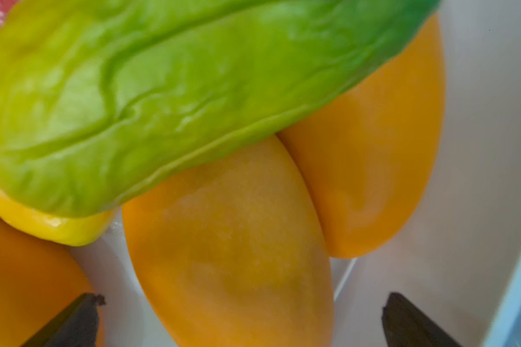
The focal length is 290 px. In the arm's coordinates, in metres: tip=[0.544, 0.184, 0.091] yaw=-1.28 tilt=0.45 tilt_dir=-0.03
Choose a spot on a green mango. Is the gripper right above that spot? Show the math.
Green mango: at (194, 47)
Going straight down, the gripper lands at: (240, 300)
Gap right in the picture: about -0.015 m
Gap up in the picture: about 0.068 m
Picture right, in the arm's axes = (cos(yaw), sin(yaw)) = (cos(-1.28), sin(-1.28)) = (0.287, -0.958)
Picture up, in the arm's axes = (-sin(yaw), cos(yaw)) = (0.958, 0.287)
Move = gap right * picture right + gap up * picture up = -0.015 * (0.287, -0.958) + 0.068 * (0.958, 0.287) = (0.061, 0.034) m
Goal = tip + move = (0.544, 0.184) + (0.061, 0.034) = (0.605, 0.218) m
Length of the move = sqrt(0.061^2 + 0.034^2) = 0.070 m
Lined up (within 0.02 m)? 0.070 >= 0.02, so no
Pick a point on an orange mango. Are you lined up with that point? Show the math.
Orange mango: at (229, 271)
Going straight down, the gripper lands at: (240, 300)
Gap right in the picture: about -0.003 m
Gap up in the picture: about 0.009 m
Picture right, in the arm's axes = (cos(yaw), sin(yaw)) = (cos(-1.28), sin(-1.28)) = (0.287, -0.958)
Picture up, in the arm's axes = (-sin(yaw), cos(yaw)) = (0.958, 0.287)
Move = gap right * picture right + gap up * picture up = -0.003 * (0.287, -0.958) + 0.009 * (0.958, 0.287) = (0.008, 0.005) m
Goal = tip + move = (0.544, 0.184) + (0.008, 0.005) = (0.552, 0.189) m
Length of the move = sqrt(0.008^2 + 0.005^2) = 0.009 m
Lined up (within 0.02 m)? 0.009 < 0.02, so yes
